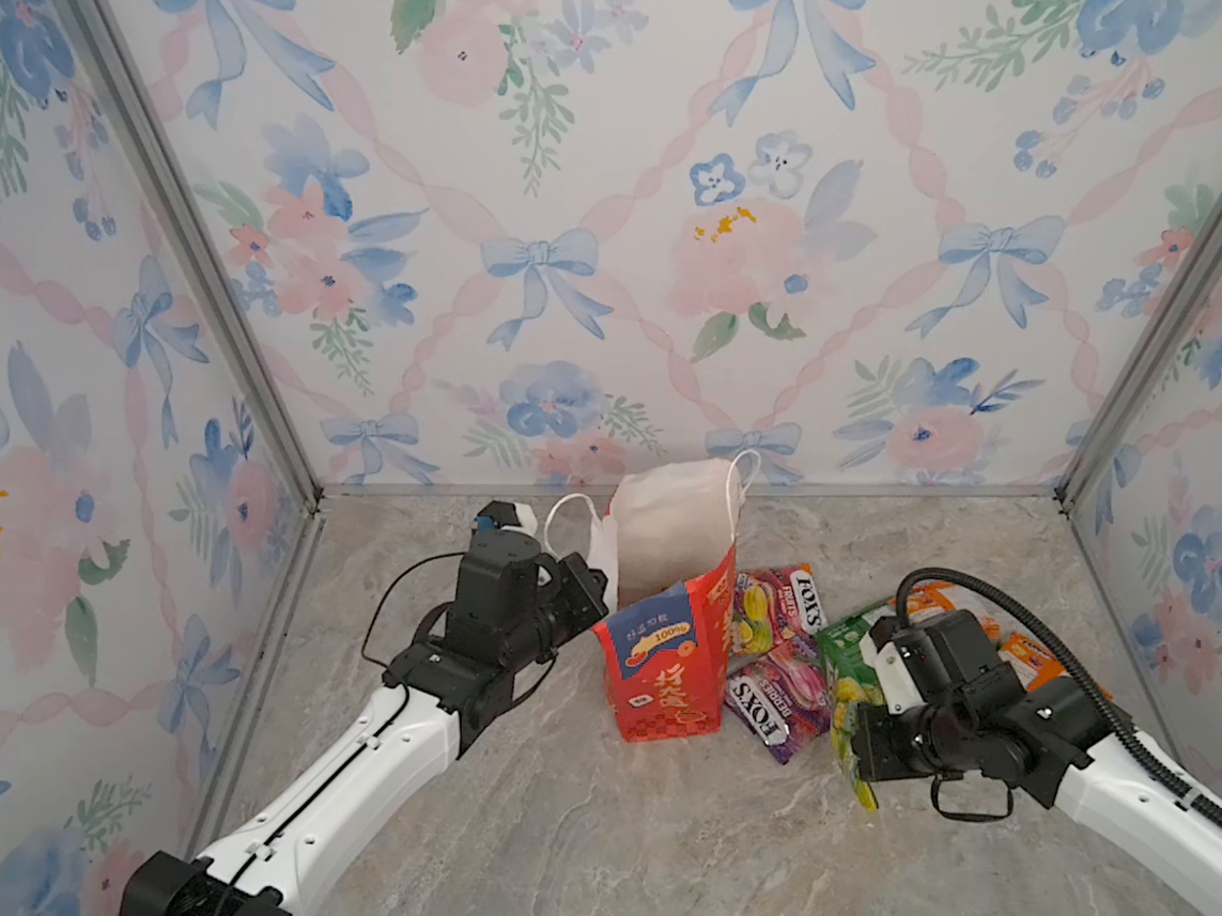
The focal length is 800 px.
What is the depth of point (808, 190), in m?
0.924
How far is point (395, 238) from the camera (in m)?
0.964
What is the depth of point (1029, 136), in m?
0.878
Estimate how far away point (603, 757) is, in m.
0.952
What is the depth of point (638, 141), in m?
0.885
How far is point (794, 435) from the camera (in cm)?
119.9
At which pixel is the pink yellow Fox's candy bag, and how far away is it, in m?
(775, 608), 1.063 m
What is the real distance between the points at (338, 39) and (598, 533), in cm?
56.1
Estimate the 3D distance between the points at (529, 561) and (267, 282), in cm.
64.5
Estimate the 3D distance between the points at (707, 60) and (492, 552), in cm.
58.1
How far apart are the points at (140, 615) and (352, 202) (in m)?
0.532
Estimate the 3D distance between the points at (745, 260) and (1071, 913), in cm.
82.8
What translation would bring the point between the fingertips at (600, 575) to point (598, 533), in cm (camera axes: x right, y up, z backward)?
-0.3, 4.4, -1.6
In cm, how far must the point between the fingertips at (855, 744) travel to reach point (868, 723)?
11.0
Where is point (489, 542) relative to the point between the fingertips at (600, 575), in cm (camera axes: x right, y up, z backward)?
-7.9, 2.7, 18.9
